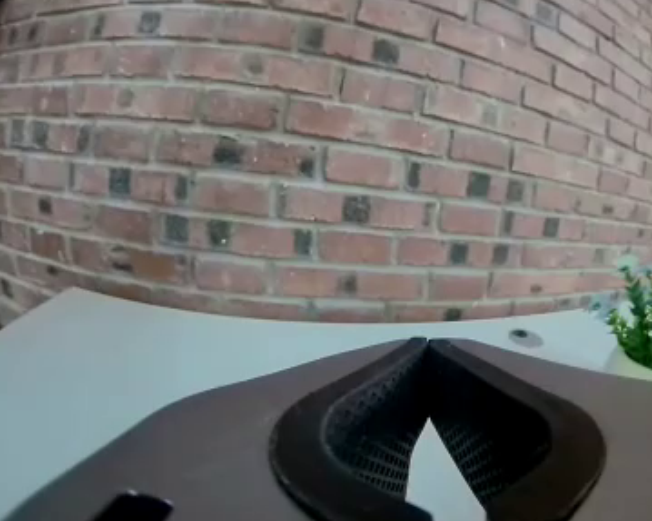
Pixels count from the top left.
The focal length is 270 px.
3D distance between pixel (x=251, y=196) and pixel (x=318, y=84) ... 17.9cm
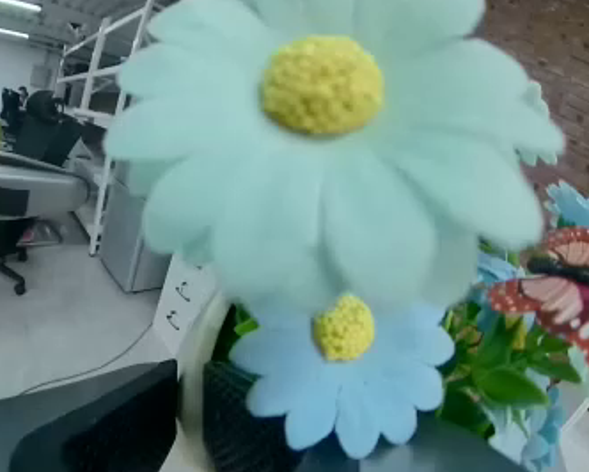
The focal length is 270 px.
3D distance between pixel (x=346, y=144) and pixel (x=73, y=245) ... 226.4cm
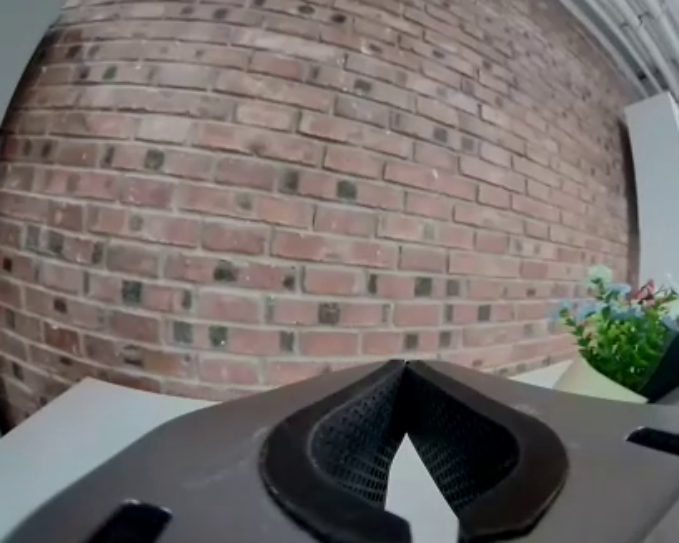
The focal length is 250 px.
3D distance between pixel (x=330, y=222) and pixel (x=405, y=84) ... 35.9cm
